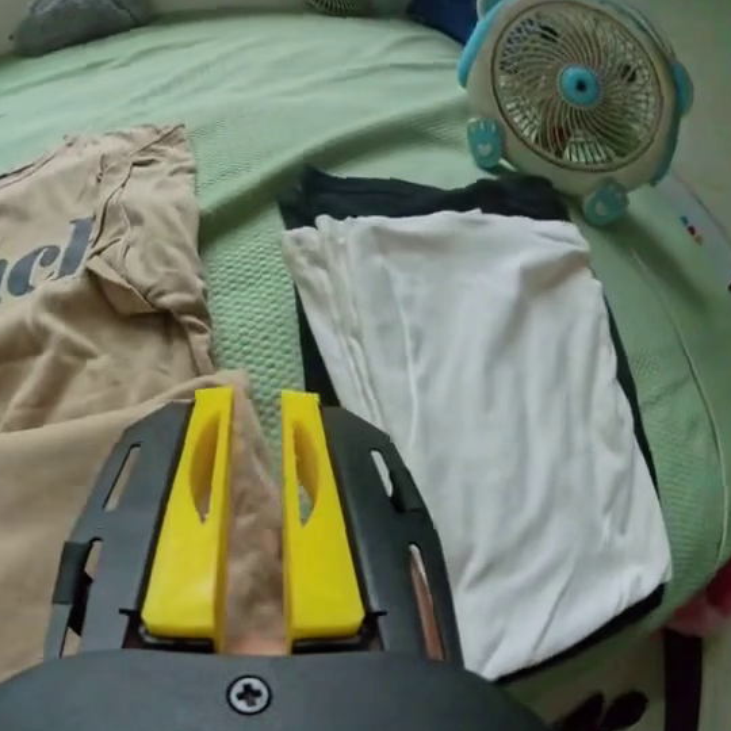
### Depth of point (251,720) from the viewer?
35 millimetres.

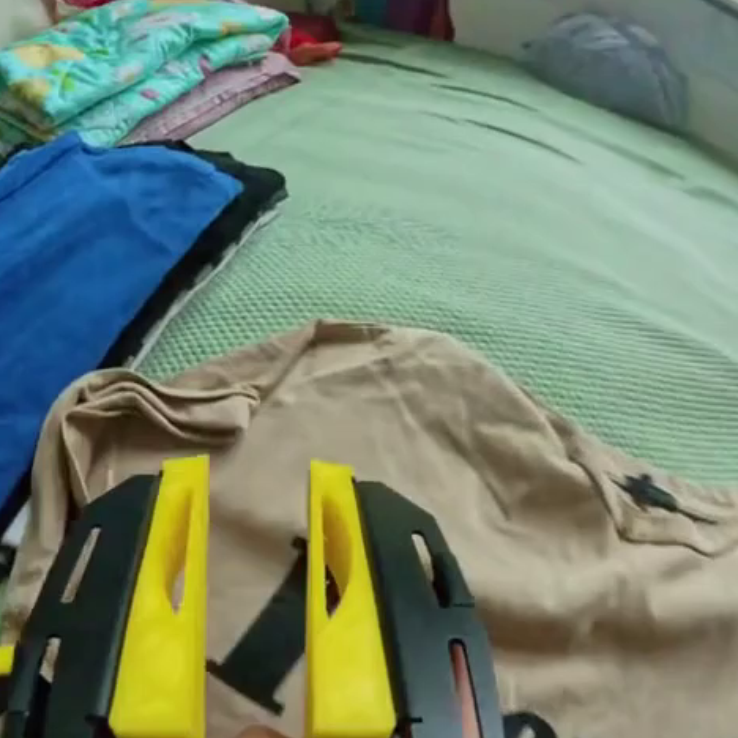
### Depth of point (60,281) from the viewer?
260 millimetres.

